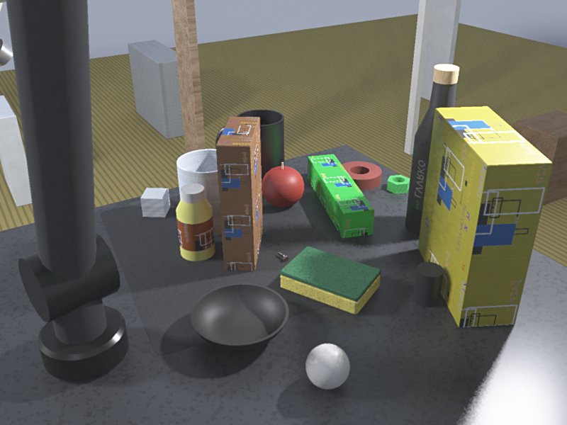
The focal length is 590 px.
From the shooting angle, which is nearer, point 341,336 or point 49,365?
point 49,365

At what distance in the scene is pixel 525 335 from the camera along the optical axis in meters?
0.642

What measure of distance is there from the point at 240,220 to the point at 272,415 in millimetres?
250

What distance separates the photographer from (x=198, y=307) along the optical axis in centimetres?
65.3

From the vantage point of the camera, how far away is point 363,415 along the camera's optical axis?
21.53 inches

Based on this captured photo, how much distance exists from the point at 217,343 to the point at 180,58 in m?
2.204

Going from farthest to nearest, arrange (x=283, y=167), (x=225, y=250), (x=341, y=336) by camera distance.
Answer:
(x=283, y=167) > (x=225, y=250) > (x=341, y=336)

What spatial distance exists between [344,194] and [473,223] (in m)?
0.274

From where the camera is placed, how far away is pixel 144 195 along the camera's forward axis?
865 mm

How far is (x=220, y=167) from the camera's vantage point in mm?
684

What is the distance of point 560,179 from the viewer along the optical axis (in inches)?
104.31

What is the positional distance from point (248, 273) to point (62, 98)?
0.383 meters

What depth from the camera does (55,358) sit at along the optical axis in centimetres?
57.1

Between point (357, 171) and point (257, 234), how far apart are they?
0.289m

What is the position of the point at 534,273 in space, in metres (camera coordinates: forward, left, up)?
(0.743, -0.318, -0.078)

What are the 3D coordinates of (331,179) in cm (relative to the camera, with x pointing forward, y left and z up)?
(89.2, -7.3, 5.0)

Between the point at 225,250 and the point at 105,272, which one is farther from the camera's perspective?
the point at 225,250

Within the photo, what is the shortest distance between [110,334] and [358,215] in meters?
0.371

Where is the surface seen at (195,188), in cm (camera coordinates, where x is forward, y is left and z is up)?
(74.9, 11.1, 3.1)

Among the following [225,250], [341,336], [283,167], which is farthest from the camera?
[283,167]

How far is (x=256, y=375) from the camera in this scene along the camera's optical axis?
0.593m

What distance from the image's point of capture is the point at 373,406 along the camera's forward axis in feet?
1.823
